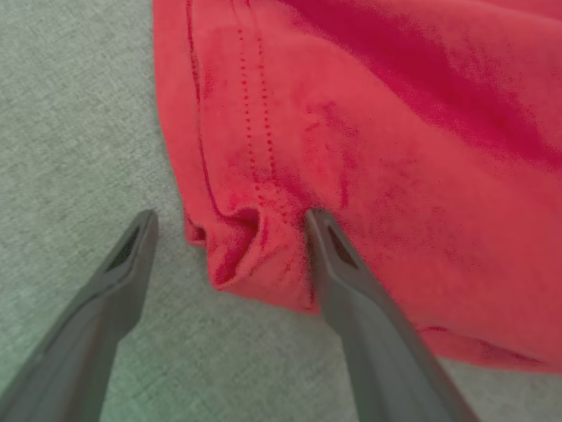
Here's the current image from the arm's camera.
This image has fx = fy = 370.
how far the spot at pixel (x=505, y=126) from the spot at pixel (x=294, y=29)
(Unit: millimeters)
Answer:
82 mm.
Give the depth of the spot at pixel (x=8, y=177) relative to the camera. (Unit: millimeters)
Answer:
104 mm.
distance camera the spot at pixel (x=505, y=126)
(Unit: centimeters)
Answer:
13.8 cm.
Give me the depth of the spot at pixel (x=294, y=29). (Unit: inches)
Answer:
5.4 in.
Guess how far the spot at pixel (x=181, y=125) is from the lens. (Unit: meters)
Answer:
0.113 m.
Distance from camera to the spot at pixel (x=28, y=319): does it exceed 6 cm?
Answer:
Yes.
